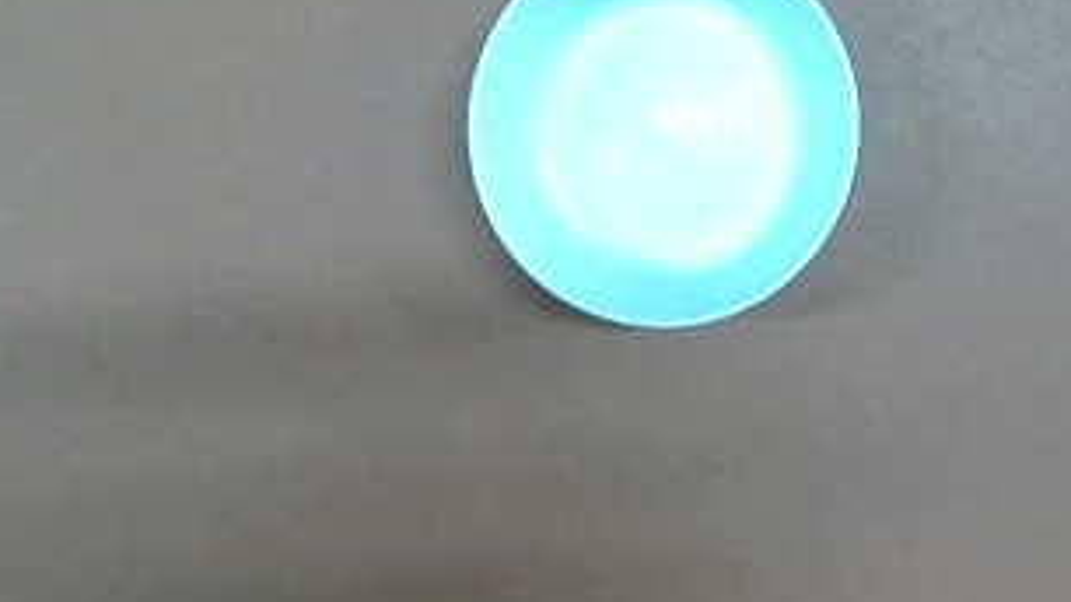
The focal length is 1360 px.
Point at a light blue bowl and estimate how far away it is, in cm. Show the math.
Position in the image: (659, 96)
Opposite edges: (470, 127), (859, 127)
Size in the image = 859 − 470 = 389 px
Real size ≈ 12.4 cm
Distance from the camera = focal length × real size / size in the image = 1360 × 12.4 / 389 = 43.4 cm
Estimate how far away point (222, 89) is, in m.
0.46
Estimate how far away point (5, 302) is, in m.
0.47
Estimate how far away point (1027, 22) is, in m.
0.44
